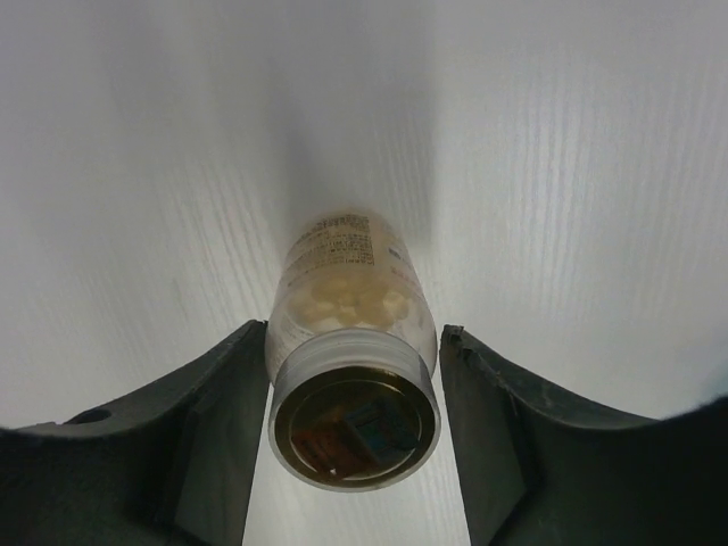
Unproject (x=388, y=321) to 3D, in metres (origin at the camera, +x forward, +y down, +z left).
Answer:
(0.110, 0.011, -0.006)

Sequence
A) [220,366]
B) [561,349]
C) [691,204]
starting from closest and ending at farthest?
1. [220,366]
2. [691,204]
3. [561,349]

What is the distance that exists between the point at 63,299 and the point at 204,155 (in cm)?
9.0

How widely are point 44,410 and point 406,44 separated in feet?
0.747

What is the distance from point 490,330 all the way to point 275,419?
130mm

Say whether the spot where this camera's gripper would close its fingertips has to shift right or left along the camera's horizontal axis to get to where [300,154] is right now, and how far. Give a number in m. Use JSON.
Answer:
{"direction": "left", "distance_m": 0.020}

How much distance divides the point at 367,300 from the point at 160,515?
2.50 inches

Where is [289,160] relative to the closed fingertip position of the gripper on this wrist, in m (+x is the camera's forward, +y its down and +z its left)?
(0.017, -0.061, 0.025)

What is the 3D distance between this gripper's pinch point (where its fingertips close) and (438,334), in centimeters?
6.4

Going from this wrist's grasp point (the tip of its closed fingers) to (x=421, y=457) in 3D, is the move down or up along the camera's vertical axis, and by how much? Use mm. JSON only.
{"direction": "down", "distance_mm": 25}

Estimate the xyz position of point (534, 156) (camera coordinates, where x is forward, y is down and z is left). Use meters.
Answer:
(0.170, -0.045, -0.064)

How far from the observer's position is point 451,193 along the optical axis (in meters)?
0.174

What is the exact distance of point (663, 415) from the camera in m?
0.232

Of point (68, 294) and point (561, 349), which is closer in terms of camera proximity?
point (68, 294)

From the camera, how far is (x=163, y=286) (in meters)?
0.186

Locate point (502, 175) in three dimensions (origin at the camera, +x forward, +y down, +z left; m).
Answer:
(0.172, -0.039, -0.053)

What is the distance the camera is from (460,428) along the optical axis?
0.396 feet

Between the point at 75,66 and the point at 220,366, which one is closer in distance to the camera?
the point at 220,366

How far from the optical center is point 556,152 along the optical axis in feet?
0.556

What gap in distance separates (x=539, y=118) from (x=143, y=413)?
0.518ft

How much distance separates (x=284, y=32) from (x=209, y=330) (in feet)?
0.403

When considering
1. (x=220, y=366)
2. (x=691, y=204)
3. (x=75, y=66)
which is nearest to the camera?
(x=220, y=366)

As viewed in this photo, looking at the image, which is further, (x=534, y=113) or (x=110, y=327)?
(x=110, y=327)

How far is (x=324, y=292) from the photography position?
11.7 centimetres

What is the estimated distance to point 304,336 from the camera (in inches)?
4.21

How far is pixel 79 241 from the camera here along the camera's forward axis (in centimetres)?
17.6

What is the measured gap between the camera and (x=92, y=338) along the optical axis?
195 millimetres
